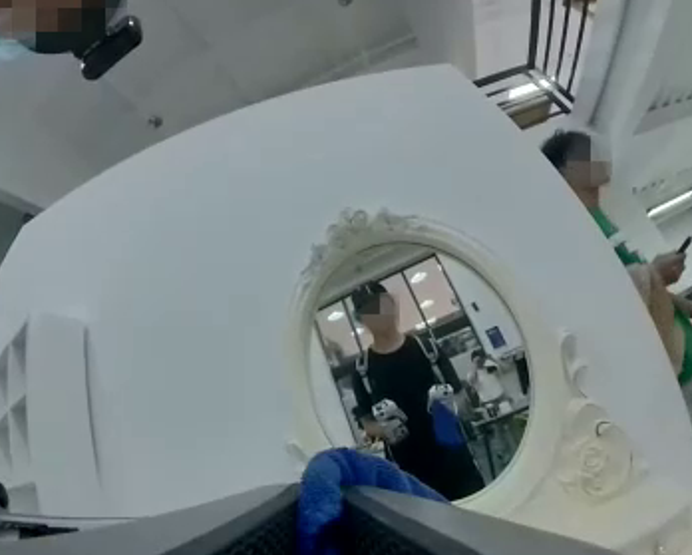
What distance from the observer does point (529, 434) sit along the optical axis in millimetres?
394

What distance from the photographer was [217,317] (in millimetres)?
693

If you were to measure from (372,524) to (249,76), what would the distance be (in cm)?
411.1

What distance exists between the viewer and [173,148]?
3.480 ft

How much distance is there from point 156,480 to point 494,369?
0.852 m

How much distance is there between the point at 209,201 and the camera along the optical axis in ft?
2.799

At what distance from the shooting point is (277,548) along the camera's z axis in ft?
0.208

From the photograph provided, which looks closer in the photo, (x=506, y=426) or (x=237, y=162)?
(x=506, y=426)

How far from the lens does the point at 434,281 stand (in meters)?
0.570

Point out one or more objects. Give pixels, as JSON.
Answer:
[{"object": "mirror", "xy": [414, 359]}]

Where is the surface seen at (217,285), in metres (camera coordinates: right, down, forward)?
(-0.324, 0.013, 0.727)

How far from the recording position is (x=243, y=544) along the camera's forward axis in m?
0.052

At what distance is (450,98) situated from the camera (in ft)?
2.386

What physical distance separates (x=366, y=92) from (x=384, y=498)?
95.1cm

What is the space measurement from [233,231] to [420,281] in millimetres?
497

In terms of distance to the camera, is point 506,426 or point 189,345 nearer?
point 506,426

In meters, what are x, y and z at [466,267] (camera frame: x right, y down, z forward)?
(0.225, -0.023, 0.554)

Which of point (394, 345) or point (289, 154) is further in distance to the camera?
point (289, 154)
